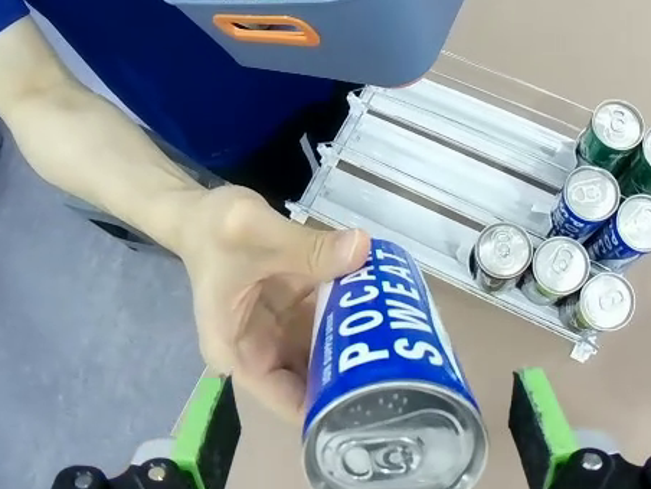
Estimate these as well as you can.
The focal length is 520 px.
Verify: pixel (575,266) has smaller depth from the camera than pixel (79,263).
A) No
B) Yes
B
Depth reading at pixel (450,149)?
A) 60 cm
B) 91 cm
A
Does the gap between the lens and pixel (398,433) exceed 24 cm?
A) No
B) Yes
A
